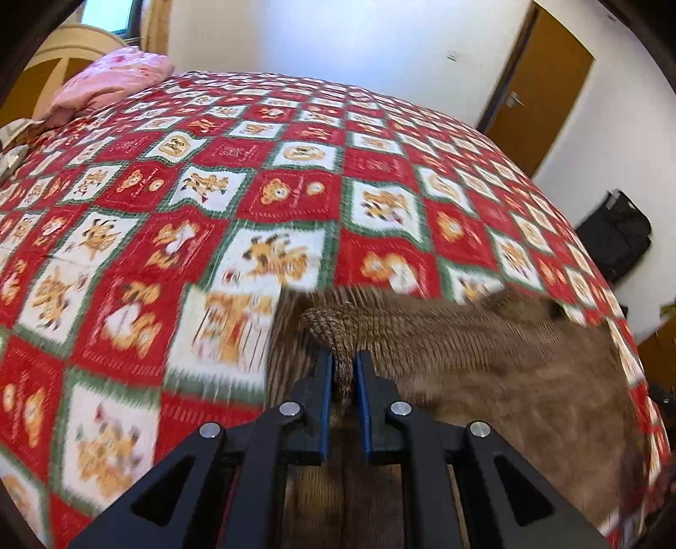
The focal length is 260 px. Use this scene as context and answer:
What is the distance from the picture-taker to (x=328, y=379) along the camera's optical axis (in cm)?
9.4

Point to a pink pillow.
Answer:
(110, 80)

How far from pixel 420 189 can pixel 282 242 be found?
201 mm

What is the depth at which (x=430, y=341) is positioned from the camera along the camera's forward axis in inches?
5.93

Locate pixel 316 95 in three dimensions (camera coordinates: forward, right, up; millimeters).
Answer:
(592, -70, 560)

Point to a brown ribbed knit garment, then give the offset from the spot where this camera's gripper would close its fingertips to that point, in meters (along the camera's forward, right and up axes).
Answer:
[486, 355], offset (0.024, 0.101, -0.011)

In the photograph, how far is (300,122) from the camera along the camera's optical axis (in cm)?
39.1

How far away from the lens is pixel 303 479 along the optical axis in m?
0.092

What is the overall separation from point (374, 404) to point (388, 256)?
0.499 ft

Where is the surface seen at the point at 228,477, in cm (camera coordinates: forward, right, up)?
(5.3, -3.1, -5.2)

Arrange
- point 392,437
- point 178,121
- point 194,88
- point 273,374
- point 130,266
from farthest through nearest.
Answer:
point 194,88, point 178,121, point 130,266, point 273,374, point 392,437

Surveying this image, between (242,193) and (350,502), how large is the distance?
26.3 cm

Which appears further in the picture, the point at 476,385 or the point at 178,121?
the point at 178,121

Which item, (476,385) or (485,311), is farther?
(485,311)

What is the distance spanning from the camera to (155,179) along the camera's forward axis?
0.739 ft

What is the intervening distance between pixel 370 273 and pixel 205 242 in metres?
0.135

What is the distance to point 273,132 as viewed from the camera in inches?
13.49

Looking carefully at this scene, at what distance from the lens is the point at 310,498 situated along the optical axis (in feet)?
0.284

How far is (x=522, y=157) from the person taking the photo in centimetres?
183.0
